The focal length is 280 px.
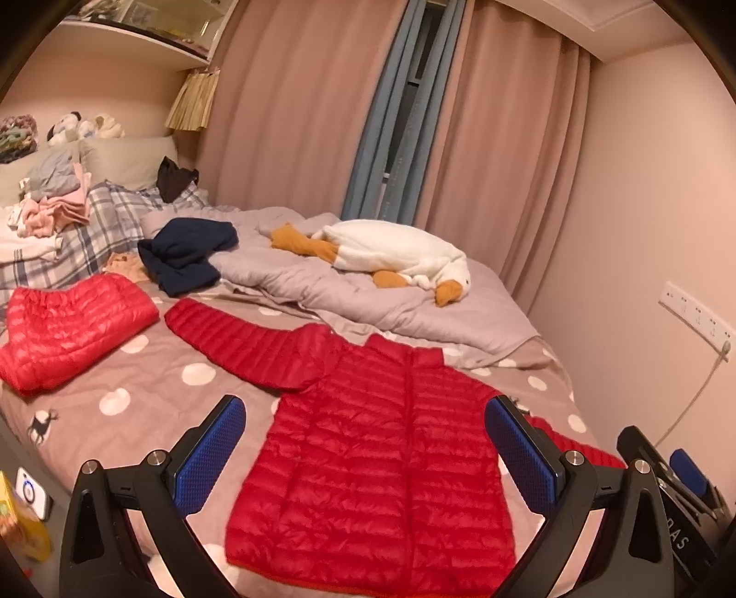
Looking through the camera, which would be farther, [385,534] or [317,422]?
[317,422]

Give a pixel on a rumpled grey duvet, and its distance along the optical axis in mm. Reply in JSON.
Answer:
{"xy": [359, 295], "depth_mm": 781}

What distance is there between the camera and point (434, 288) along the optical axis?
0.978m

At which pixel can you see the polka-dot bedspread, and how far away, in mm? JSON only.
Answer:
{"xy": [138, 382], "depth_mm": 400}

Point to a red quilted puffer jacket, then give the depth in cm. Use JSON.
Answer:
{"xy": [368, 465], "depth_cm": 38.2}

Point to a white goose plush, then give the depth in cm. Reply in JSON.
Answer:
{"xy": [396, 253], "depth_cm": 94.0}

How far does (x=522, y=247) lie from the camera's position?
148.6 cm

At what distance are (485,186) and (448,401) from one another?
1291 millimetres

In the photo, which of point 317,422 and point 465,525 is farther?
point 317,422

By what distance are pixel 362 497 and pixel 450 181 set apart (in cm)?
148.1

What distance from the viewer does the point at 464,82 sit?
3.613ft

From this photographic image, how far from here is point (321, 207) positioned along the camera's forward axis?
1510mm

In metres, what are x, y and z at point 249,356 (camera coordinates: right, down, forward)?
(-0.239, 0.080, 0.543)

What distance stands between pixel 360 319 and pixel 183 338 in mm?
458

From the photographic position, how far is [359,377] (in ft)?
1.786

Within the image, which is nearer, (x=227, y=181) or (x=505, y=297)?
(x=505, y=297)

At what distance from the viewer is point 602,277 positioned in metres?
1.014

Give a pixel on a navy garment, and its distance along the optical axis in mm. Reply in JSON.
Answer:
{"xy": [184, 253], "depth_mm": 741}

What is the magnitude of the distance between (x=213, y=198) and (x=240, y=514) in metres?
1.749

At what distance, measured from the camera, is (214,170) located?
140.5 centimetres

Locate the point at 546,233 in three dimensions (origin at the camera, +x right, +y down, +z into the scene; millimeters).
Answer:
(1073, -498, 1408)

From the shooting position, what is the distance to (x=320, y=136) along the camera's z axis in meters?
1.329
